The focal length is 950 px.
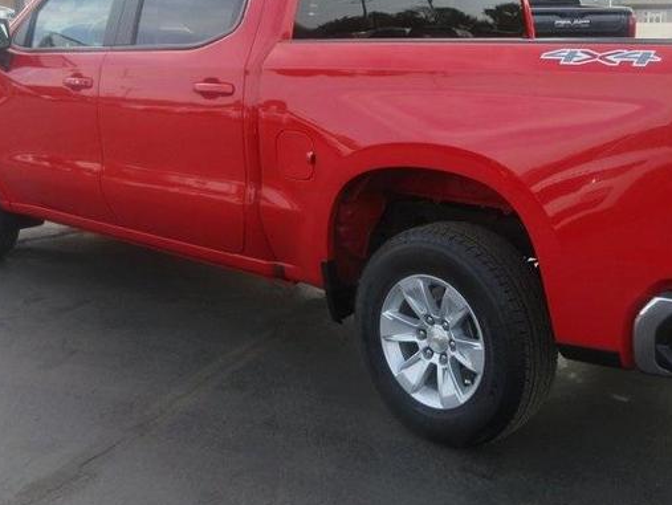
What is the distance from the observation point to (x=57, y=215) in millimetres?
5360

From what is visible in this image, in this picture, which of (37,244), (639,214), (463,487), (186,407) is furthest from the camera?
(37,244)

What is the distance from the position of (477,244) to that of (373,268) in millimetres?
483

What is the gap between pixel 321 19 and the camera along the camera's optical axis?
403 cm

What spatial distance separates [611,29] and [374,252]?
21.5 feet

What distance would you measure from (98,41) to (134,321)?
143 centimetres

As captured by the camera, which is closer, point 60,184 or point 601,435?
point 601,435

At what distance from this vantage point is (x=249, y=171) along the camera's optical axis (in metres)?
4.00

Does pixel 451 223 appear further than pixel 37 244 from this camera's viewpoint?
No

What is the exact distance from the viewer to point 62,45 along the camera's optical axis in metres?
5.05

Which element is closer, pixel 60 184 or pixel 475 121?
pixel 475 121

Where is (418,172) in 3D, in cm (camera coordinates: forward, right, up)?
(354, 31, 30)

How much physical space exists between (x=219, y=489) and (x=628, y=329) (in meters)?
1.47

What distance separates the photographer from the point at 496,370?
10.5 ft

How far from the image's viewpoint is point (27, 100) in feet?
17.2

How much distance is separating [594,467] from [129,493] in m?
1.60

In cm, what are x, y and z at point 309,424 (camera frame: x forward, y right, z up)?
(378, -10, -67)

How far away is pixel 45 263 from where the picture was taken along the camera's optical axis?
6.15 m

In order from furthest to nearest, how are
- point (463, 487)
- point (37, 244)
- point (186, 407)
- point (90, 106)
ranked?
point (37, 244) → point (90, 106) → point (186, 407) → point (463, 487)

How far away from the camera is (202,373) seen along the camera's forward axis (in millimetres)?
4335

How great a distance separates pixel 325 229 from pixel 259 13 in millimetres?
969

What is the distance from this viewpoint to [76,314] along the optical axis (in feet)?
16.9

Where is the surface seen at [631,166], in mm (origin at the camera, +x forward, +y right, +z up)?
(2728, 873, 253)
